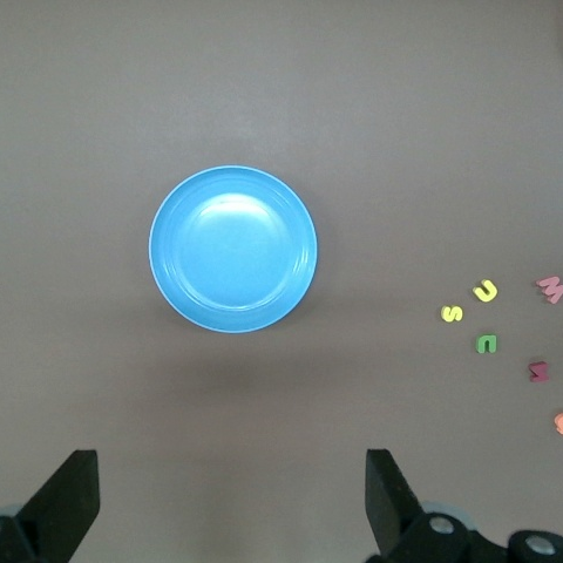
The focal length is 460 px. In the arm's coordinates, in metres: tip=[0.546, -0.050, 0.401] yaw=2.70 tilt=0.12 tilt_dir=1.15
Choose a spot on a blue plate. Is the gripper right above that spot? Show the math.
Blue plate: pixel (232, 246)
Spot straight below the gripper: (252, 271)
Error right in the image: about -0.023 m
Error up in the image: about 0.030 m
Image right, in the arm's axes = (cos(yaw), sin(yaw)) = (cos(2.70), sin(2.70)) = (-0.904, 0.427)
Image up, in the arm's axes = (-sin(yaw), cos(yaw)) = (-0.427, -0.904)
Move = error right * image right + error up * image up = -0.023 * (-0.904, 0.427) + 0.030 * (-0.427, -0.904) = (0.008, -0.037) m
New position = tip + move = (0.546, -0.050) + (0.008, -0.037) = (0.554, -0.087) m
Distance to move = sqrt(0.008^2 + (-0.037)^2) = 0.038 m
Lined up (within 0.02 m)? 0.038 >= 0.02, so no
